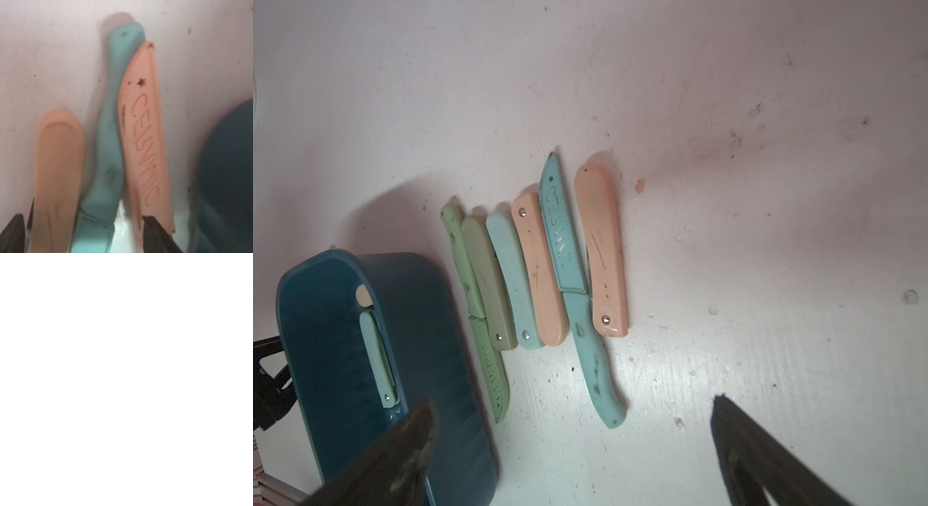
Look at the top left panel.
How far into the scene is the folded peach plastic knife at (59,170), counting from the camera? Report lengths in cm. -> 9.5 cm.
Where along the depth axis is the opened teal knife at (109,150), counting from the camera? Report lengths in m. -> 0.100 m.
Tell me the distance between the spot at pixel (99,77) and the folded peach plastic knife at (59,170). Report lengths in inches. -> 1.7 in.
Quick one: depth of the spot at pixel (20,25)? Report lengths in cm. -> 8.1 cm.
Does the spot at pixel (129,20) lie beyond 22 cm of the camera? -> Nope.
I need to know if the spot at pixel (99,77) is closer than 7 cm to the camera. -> Nope.
